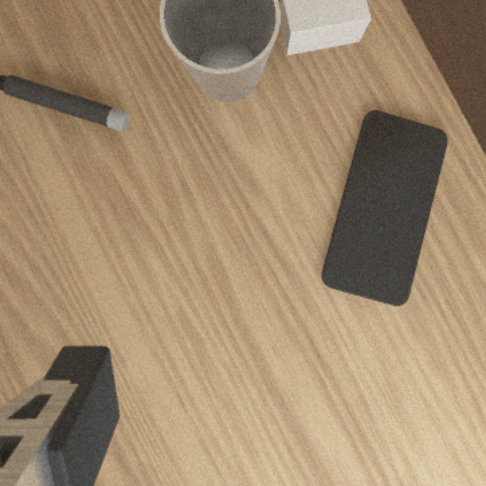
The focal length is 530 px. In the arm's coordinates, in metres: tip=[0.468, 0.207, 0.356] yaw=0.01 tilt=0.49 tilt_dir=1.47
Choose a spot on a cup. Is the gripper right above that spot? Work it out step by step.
Cup: at (220, 24)
Where the gripper would land: (270, 283)
Error right in the picture ≈ -0.043 m
Error up in the picture ≈ 0.211 m
Picture right, in the arm's axes = (cos(yaw), sin(yaw)) = (cos(0.01), sin(0.01)) = (1.000, 0.010)
Picture up, in the arm's axes = (-sin(yaw), cos(yaw)) = (-0.010, 1.000)
Move = error right * picture right + error up * picture up = -0.043 * (1.000, 0.010) + 0.211 * (-0.010, 1.000) = (-0.045, 0.211) m
Goal = tip + move = (0.468, 0.207) + (-0.045, 0.211) = (0.423, 0.418) m
Length of the move = sqrt((-0.045)^2 + 0.211^2) = 0.216 m
Lined up (within 0.02 m)? 0.216 >= 0.02, so no
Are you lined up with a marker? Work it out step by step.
Marker: at (57, 100)
Where the gripper would land: (270, 283)
Error right in the picture ≈ -0.175 m
Error up in the picture ≈ 0.150 m
Picture right, in the arm's axes = (cos(yaw), sin(yaw)) = (cos(0.01), sin(0.01)) = (1.000, 0.010)
Picture up, in the arm's axes = (-sin(yaw), cos(yaw)) = (-0.010, 1.000)
Move = error right * picture right + error up * picture up = -0.175 * (1.000, 0.010) + 0.150 * (-0.010, 1.000) = (-0.176, 0.148) m
Goal = tip + move = (0.468, 0.207) + (-0.176, 0.148) = (0.292, 0.355) m
Length of the move = sqrt((-0.176)^2 + 0.148^2) = 0.230 m
Lined up (within 0.02 m)? 0.230 >= 0.02, so no
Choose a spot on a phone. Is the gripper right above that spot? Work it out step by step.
Phone: at (384, 208)
Where the gripper would land: (270, 283)
Error right in the picture ≈ 0.098 m
Error up in the picture ≈ 0.063 m
Picture right, in the arm's axes = (cos(yaw), sin(yaw)) = (cos(0.01), sin(0.01)) = (1.000, 0.010)
Picture up, in the arm's axes = (-sin(yaw), cos(yaw)) = (-0.010, 1.000)
Move = error right * picture right + error up * picture up = 0.098 * (1.000, 0.010) + 0.063 * (-0.010, 1.000) = (0.097, 0.064) m
Goal = tip + move = (0.468, 0.207) + (0.097, 0.064) = (0.565, 0.271) m
Length of the move = sqrt(0.097^2 + 0.064^2) = 0.116 m
Lined up (within 0.02 m)? 0.116 >= 0.02, so no
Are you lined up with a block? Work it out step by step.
Block: at (324, 16)
Where the gripper would land: (270, 283)
Error right in the picture ≈ 0.040 m
Error up in the picture ≈ 0.214 m
Picture right, in the arm's axes = (cos(yaw), sin(yaw)) = (cos(0.01), sin(0.01)) = (1.000, 0.010)
Picture up, in the arm's axes = (-sin(yaw), cos(yaw)) = (-0.010, 1.000)
Move = error right * picture right + error up * picture up = 0.040 * (1.000, 0.010) + 0.214 * (-0.010, 1.000) = (0.038, 0.214) m
Goal = tip + move = (0.468, 0.207) + (0.038, 0.214) = (0.506, 0.421) m
Length of the move = sqrt(0.038^2 + 0.214^2) = 0.217 m
Lined up (within 0.02 m)? 0.217 >= 0.02, so no
